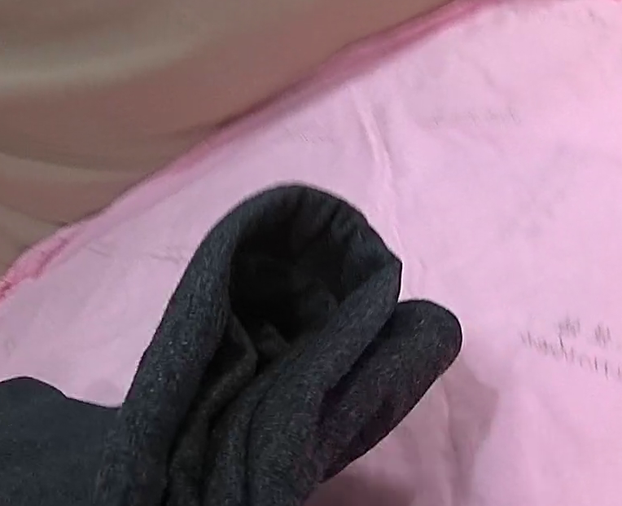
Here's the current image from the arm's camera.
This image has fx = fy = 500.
Operator: From this vantage point, how far off is the pants seen at <242, 424> in cm?
Robot: 9.5 cm
Operator: What's the distance to point <25, 219> from the camera position in cm?
Robot: 75.7 cm
Operator: how far is it point <489, 453> to the pants seen at <242, 424>
Answer in cm.
Robot: 14.2 cm
Operator: Along the viewing direction, how far away is point <24, 200> in cm?
Robot: 71.5 cm
Operator: Along the viewing direction, how far away is the tan curtain seen at <38, 17> in cm?
Robot: 48.5 cm
Operator: Say the depth of point <274, 169>. Answer in cm.
Robot: 55.9 cm
